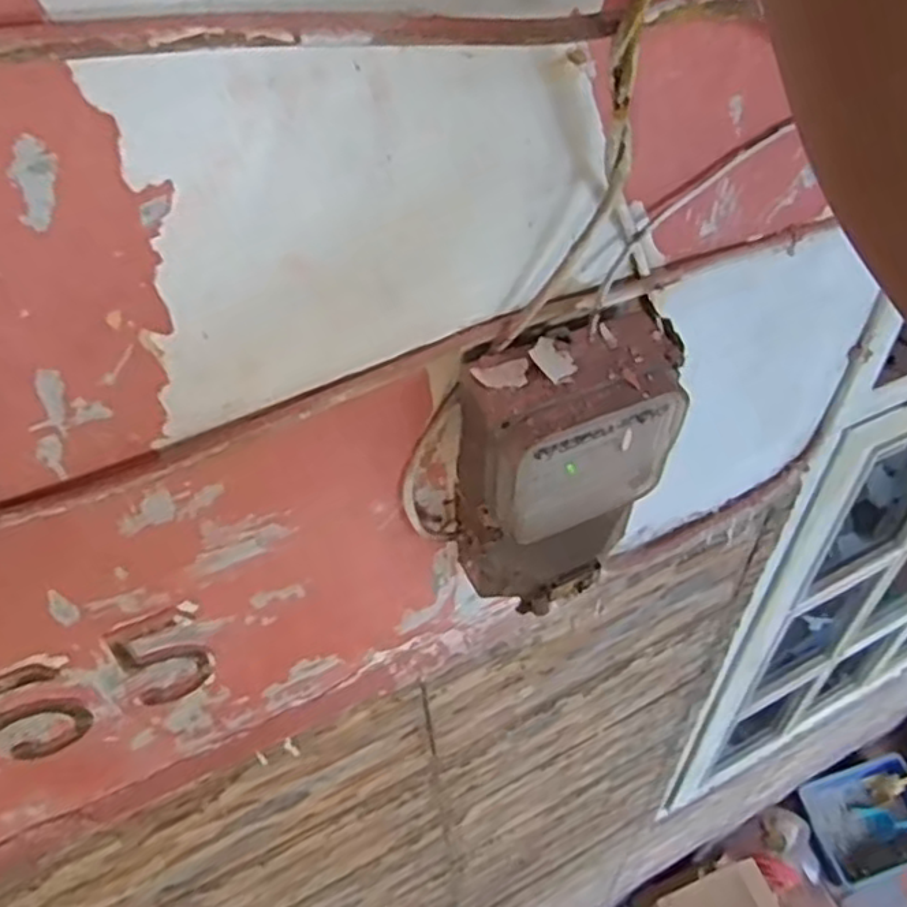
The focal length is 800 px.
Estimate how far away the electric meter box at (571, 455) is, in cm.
54.7
